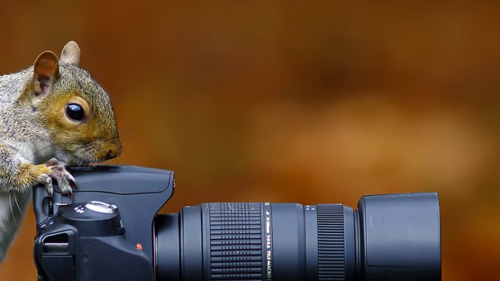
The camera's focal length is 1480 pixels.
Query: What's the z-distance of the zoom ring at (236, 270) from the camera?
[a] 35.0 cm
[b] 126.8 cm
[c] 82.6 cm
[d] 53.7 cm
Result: c
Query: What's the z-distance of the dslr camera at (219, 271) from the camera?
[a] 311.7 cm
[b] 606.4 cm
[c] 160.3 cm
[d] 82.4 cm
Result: d
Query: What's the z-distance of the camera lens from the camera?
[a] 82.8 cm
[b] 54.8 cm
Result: a
